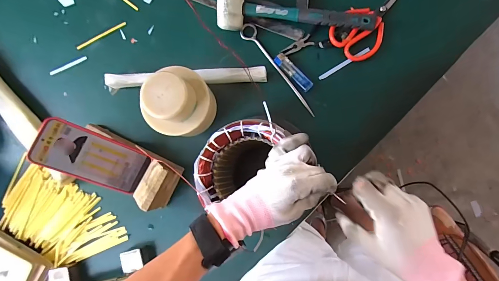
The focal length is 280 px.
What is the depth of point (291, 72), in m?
0.523
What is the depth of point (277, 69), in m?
0.526
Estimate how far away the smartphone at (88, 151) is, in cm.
47.0
